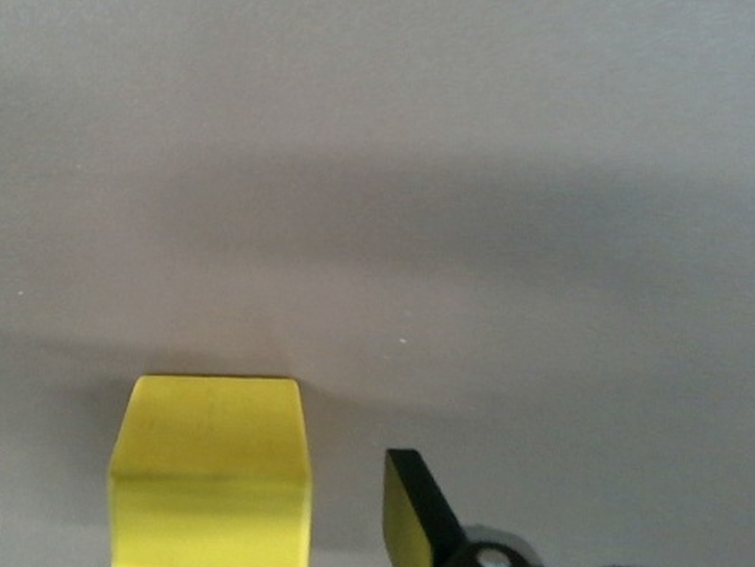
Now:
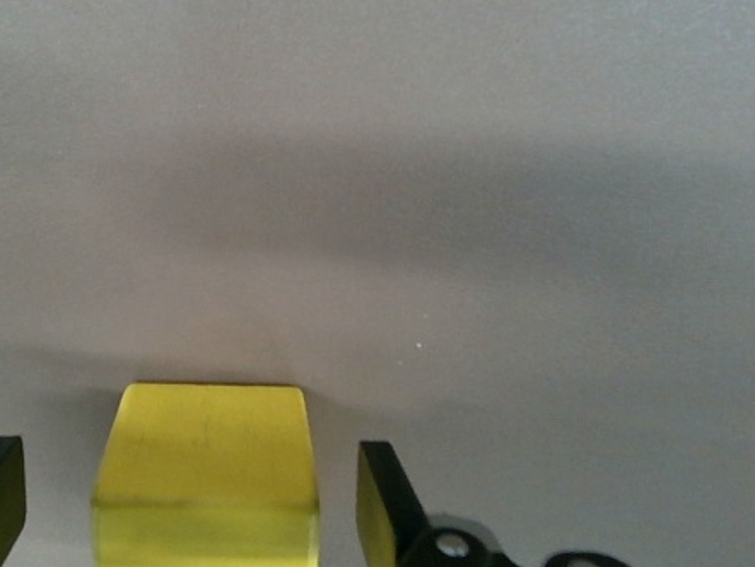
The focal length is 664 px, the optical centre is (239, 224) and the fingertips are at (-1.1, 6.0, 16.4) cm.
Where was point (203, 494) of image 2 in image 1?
[209, 469]
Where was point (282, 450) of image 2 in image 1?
[279, 432]
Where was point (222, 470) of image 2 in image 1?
[225, 449]
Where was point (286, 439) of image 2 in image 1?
[282, 423]
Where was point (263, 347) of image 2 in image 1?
[262, 343]
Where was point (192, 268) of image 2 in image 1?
[197, 271]
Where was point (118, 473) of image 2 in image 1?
[132, 452]
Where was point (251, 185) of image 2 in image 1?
[251, 195]
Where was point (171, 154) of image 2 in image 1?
[178, 167]
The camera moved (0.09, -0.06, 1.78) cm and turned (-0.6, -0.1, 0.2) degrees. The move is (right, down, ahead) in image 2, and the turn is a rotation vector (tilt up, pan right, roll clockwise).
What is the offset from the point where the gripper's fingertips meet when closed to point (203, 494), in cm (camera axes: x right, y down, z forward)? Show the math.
Same point in image 1: (209, 469)
Lens distortion: small
With the camera's turn undone = (209, 469) rotated by (0.6, 0.1, -0.2) degrees = (211, 461)
Disparity in y = 461 - 494 = -33 px
Pixels from centre = 461 - 224 = 237 px
Depth = (focal length * move down - pixels from centre * move ahead) / disparity = (664 * (-0.06) - 237 * 1.78) / (-33) = (-39.84 - 421.86) / (-33) = -461.7 / (-33) = 14.0 cm
Right of the camera = (x - centre x) * depth / focal length = (203 - 239) * 14.0 / 664 = -0.8 cm
Down from the camera = (y - centre y) * depth / focal length = (494 - 224) * 14.0 / 664 = 5.7 cm
Offset = (right, down, depth) - fingertips = (-0.8, 5.7, 14.0) - (-1.1, 6.0, 16.4) = (0.3, -0.3, -2.4) cm
Would closing now pinch that exact spot? yes
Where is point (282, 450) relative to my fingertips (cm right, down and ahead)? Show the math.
Same point in image 1: (279, 432)
Lens distortion: small
With the camera's turn undone = (279, 432) rotated by (0.6, 0.1, -0.2) degrees = (281, 424)
Disparity in y = 424 - 450 = -26 px
Pixels from centre = 424 - 224 = 200 px
Depth = (focal length * move down - pixels from centre * move ahead) / disparity = (664 * (-0.06) - 200 * 1.78) / (-26) = (-39.84 - 356) / (-26) = -395.84 / (-26) = 15.2 cm
Right of the camera = (x - centre x) * depth / focal length = (282 - 239) * 15.2 / 664 = 1.0 cm
Down from the camera = (y - centre y) * depth / focal length = (450 - 224) * 15.2 / 664 = 5.2 cm
Offset = (right, down, depth) - fingertips = (1.0, 5.2, 15.2) - (-1.1, 6.0, 16.4) = (2.1, -0.8, -1.2) cm
Would closing now pinch that exact spot? maybe
